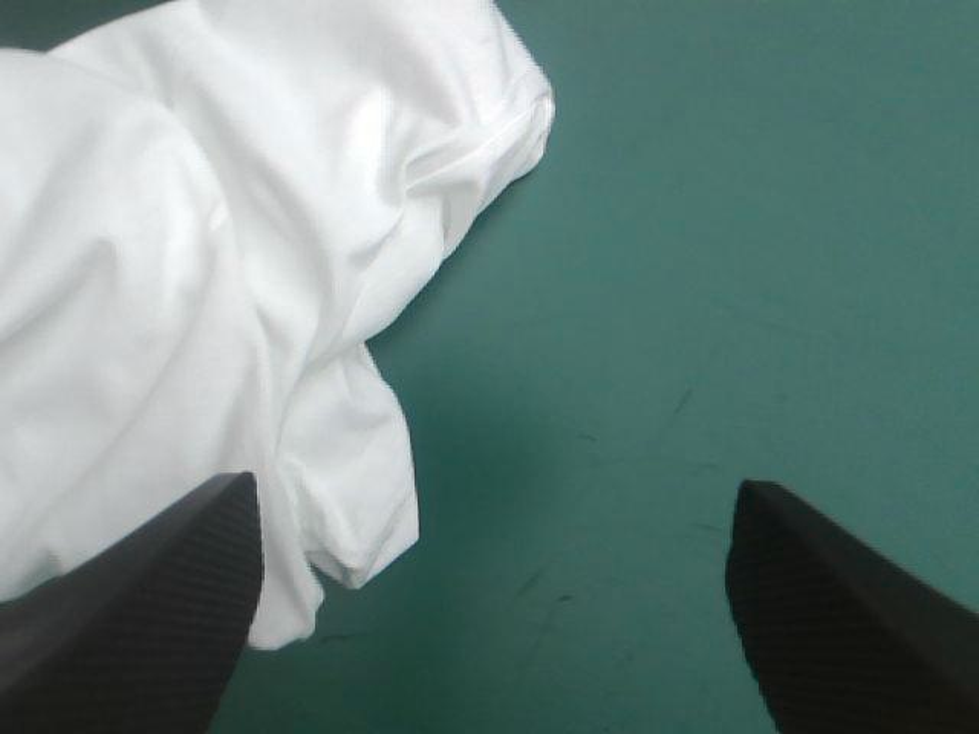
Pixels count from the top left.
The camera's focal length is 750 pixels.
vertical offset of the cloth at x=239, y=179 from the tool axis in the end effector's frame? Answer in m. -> up by 0.032 m
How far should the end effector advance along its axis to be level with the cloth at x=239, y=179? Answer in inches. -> 5.7 in
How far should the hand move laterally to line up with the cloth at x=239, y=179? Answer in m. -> left by 0.083 m
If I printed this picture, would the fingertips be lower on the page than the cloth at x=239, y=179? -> yes
